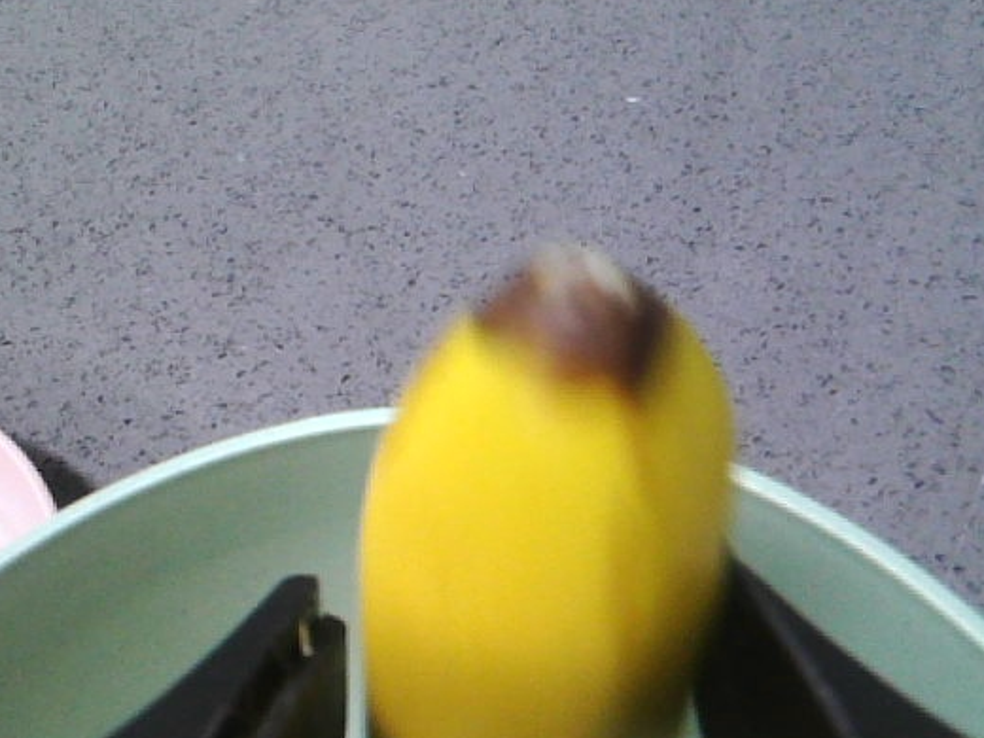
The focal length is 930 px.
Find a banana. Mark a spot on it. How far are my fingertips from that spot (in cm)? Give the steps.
Where the fingertips would meet: pixel (517, 637), depth ≈ 11.7 cm
Banana: pixel (547, 496), depth ≈ 9.1 cm
Forward = object depth − fingertip depth = 9.1 − 11.7 = -2.6 cm
Right of the fingertips ≈ 0.2 cm
Down from the fingertips ≈ -2.1 cm
Total distance = √(forward² + right² + down²) = √((-2.6)² + 0.2² + (-2.1)²) = 3.3 cm
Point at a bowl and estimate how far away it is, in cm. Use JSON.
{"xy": [76, 625], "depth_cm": 15.8}
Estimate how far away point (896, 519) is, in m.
0.25
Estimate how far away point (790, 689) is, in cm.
8.4
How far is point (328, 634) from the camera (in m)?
0.11
